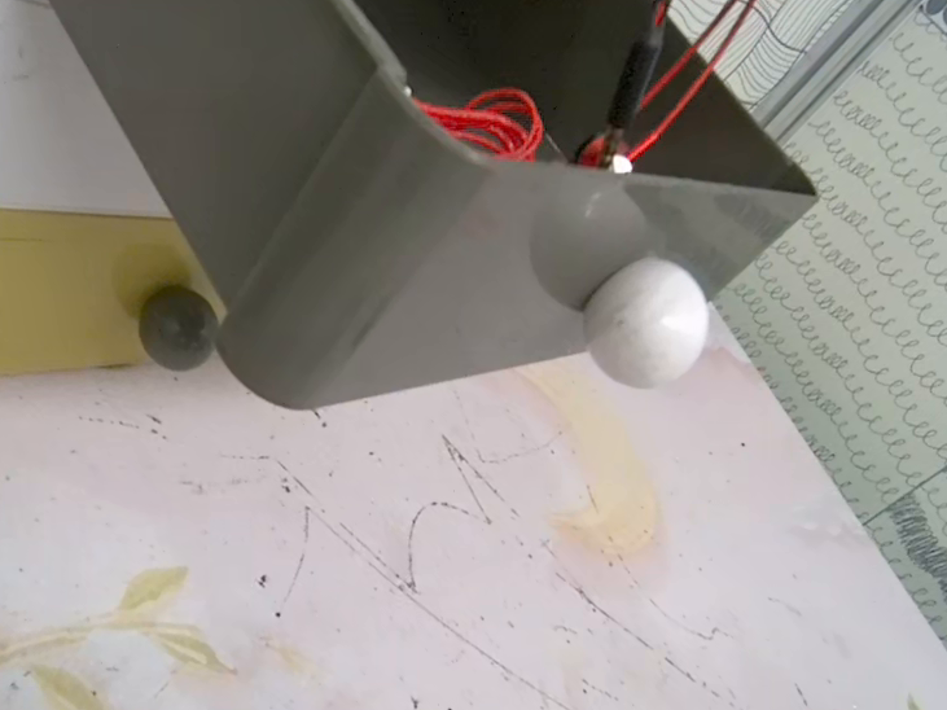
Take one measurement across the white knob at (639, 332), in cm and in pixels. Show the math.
True span ≈ 2.8 cm
Edges: (603, 369), (693, 279)
Apparent span = √((693 - 603)² + (369 - 279)²) = 127 px
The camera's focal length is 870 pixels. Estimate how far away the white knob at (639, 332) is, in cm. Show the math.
Distance = focal length · true span / apparent span = 870 · 2.8 / 127 = 19.2 cm
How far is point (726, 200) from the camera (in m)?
0.206
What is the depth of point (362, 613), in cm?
34.5
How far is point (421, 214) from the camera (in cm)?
13.5
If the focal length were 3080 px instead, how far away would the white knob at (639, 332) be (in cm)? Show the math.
Distance = focal length · true span / apparent span = 3080 · 2.8 / 127 = 67.9 cm
